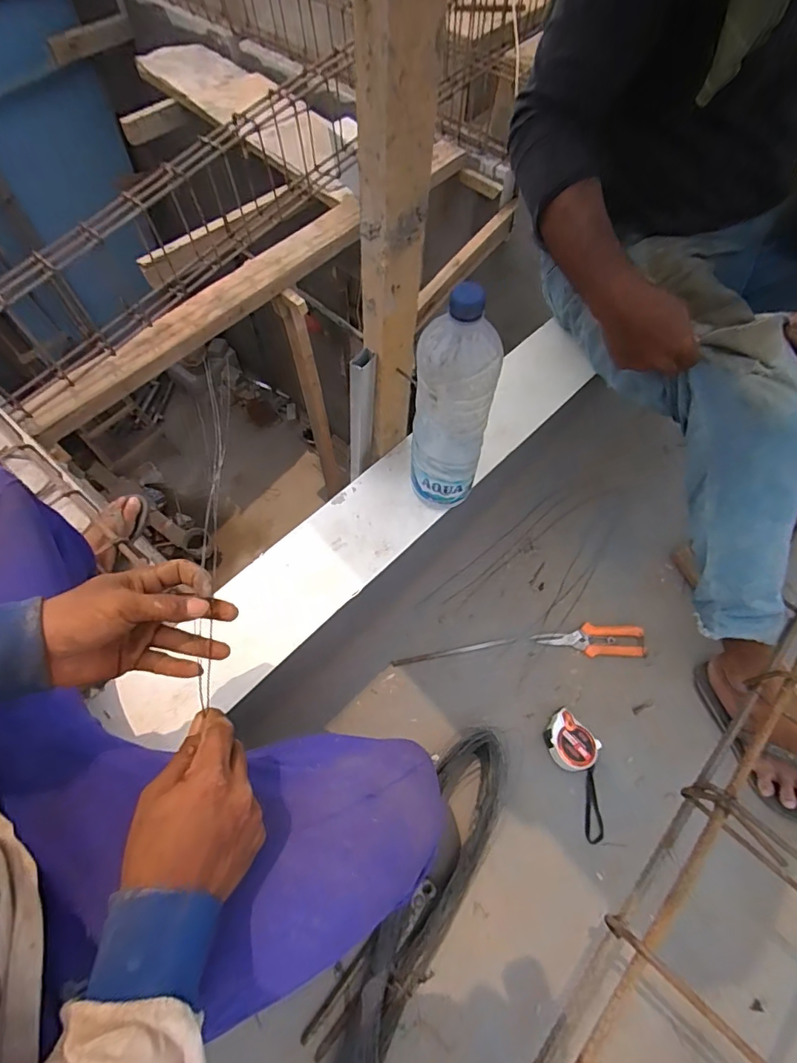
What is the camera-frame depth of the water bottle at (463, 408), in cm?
54.8
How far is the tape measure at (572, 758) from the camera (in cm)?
71.8
